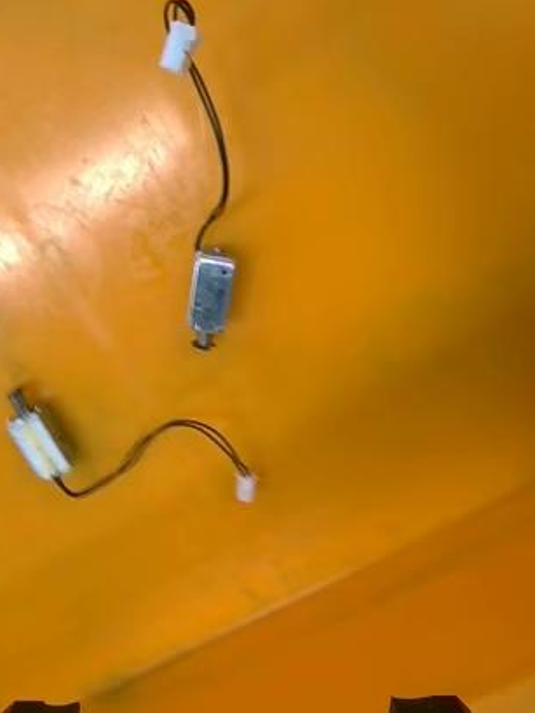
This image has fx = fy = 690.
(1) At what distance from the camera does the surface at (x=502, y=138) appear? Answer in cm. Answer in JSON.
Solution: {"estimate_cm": 18.4}
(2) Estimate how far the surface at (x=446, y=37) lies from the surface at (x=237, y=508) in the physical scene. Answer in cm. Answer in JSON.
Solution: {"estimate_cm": 14.5}
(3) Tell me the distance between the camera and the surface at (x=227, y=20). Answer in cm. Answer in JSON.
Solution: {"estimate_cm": 17.7}
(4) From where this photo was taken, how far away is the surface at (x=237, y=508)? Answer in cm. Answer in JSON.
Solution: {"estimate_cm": 21.7}
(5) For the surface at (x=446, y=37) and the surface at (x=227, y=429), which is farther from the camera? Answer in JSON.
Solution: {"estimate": "surface at (x=227, y=429)"}
